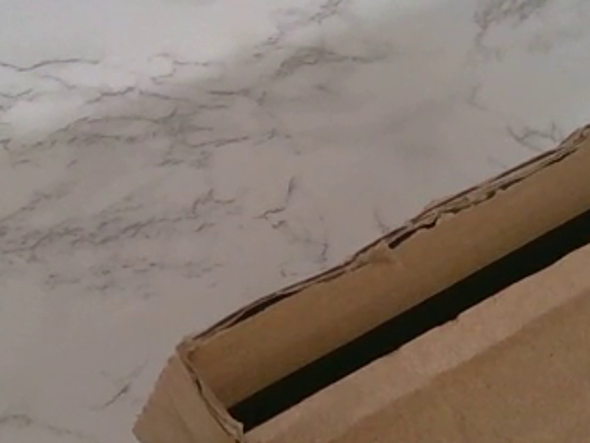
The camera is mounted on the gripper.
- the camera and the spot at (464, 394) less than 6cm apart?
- no
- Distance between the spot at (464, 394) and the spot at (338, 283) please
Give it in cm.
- 3.0cm
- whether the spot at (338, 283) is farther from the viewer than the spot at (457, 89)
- no
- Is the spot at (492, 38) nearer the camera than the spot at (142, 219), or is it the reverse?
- the spot at (142, 219)
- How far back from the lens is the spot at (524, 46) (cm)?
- 43.6cm
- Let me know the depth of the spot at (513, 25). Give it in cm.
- 44.3cm
